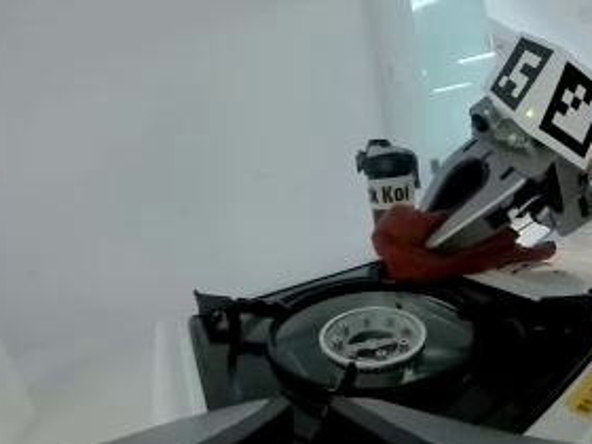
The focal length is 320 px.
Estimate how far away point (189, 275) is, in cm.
96.5
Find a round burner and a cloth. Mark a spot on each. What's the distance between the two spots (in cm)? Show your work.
Round burner: pixel (375, 330), depth ~ 20.9 cm
Cloth: pixel (421, 256), depth ~ 26.0 cm
Gap across the image ~ 6.9 cm
Depth gap = 26.0 - 20.9 = 5.1 cm
Distance = sqrt(gap across the image**2 + depth gap**2) = sqrt(6.9**2 + 5.1**2) = 8.6 cm
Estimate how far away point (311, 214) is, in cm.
118.7
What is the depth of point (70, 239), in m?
0.769
